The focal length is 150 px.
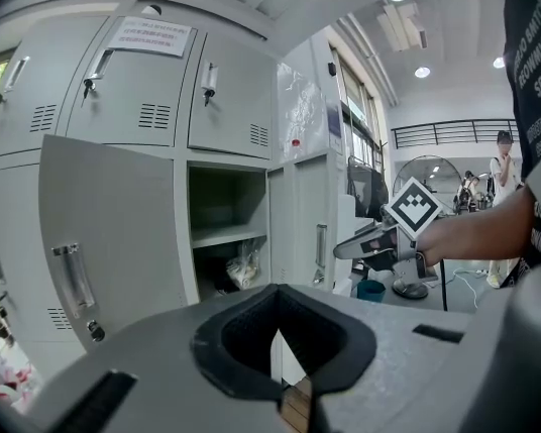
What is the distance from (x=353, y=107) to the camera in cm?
269.3

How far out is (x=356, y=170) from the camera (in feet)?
5.721

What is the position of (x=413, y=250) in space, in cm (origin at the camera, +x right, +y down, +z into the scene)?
(20.5, 5.2, 16.9)

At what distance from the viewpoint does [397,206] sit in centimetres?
18.3

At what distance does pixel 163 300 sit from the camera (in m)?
0.278

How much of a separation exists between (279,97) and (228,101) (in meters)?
0.340

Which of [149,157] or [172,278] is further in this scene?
[172,278]

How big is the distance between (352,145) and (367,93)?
3.431 metres

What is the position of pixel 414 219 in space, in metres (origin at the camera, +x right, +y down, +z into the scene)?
(0.203, 0.006, 0.167)

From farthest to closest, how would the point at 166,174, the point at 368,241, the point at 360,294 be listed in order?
the point at 360,294 > the point at 166,174 > the point at 368,241

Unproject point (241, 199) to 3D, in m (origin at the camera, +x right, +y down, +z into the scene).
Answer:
(-0.141, -0.084, 0.737)

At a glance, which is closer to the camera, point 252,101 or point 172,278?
point 172,278

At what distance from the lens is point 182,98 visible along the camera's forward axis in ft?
0.962

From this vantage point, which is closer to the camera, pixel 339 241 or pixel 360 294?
pixel 339 241

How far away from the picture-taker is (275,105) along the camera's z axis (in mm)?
467

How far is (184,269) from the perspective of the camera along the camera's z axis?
34.2cm

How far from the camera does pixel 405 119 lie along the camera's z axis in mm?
3836

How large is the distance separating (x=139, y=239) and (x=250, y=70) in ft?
1.913

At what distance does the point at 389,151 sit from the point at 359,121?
230.4cm

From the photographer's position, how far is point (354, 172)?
175.2 cm

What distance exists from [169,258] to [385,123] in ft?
20.671

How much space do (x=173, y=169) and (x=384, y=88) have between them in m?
6.623

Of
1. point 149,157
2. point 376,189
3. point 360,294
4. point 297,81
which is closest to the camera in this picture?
point 149,157
